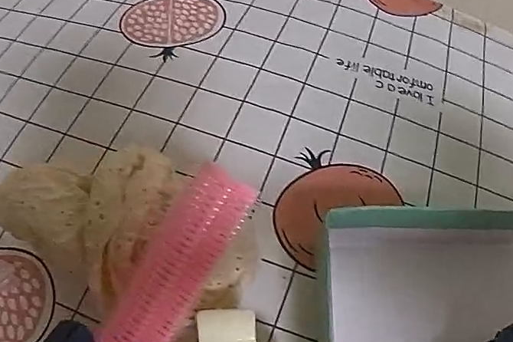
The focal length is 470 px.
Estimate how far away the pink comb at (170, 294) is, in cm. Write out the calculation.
True size ≈ 2.5 cm
Endpoints: (133, 274), (193, 307)
Size in pixels = √((193 - 133)² + (307 - 274)²) = 68 px
Depth = focal length · true size / size in pixels = 470 · 2.5 / 68 = 17.3 cm
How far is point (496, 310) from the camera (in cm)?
22.0
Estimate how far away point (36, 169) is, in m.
0.174
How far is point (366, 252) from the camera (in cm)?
22.6
